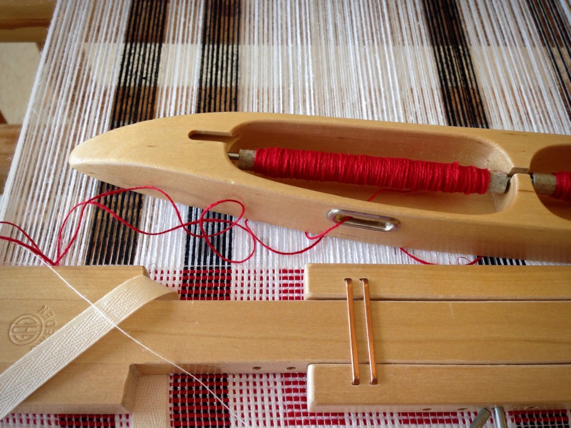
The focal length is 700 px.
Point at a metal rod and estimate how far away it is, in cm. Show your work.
Location: (353, 331)
Endpoints: (348, 278), (356, 384)
Apparent size = sqrt((356 - 348)^2 + (384 - 278)^2) = 106 px
True size: about 3.3 cm
Depth = focal length * true size / apparent size = 700 * 3.3 / 106 = 21.8 cm
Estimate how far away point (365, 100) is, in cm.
28.4
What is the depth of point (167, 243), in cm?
24.9
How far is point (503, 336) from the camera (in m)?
0.221
